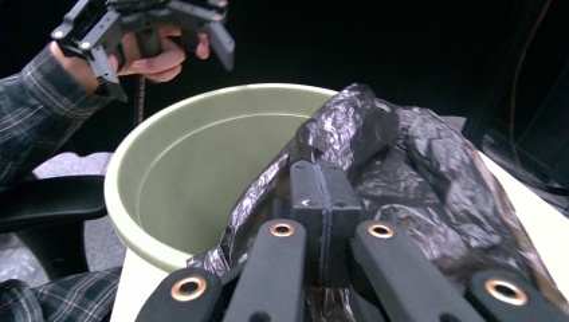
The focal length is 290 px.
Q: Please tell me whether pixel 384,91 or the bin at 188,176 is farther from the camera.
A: Pixel 384,91.
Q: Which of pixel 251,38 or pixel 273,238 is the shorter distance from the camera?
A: Pixel 273,238.
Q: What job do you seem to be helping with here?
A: Handling a bin's plastic liner.
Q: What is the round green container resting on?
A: A white surface.
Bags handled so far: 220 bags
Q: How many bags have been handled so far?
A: So far, 220 bags have been handled.
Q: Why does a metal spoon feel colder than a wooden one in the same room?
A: Metal conducts heat away from your hand faster than wood does, so it feels colder even at the same temperature.
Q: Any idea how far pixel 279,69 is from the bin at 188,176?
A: 102.9 centimeters.
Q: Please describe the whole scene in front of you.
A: A pale green round bin sits on a white surface, with a crumpled black plastic bag at its right side and a dark gripper reaching toward the bag. At the upper left, a person in a plaid sleeve holds another dark gripper device. The background is mostly dark, with part of a black chair armrest at the left.
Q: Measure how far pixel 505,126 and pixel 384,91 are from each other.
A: 66.2 centimeters.
